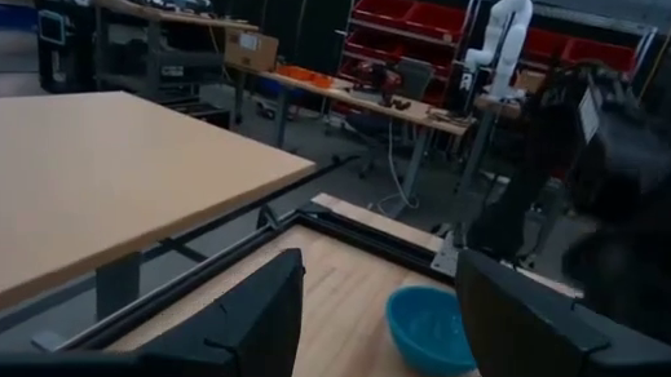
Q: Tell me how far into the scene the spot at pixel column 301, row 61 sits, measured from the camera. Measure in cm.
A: 499.3
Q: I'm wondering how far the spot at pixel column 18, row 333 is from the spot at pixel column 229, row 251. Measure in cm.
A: 110.7
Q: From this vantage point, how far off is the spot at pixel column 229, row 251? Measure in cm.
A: 69.7
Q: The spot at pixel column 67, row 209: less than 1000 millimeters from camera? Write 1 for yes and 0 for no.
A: 1
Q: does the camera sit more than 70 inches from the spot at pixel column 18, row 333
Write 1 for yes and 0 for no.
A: 0
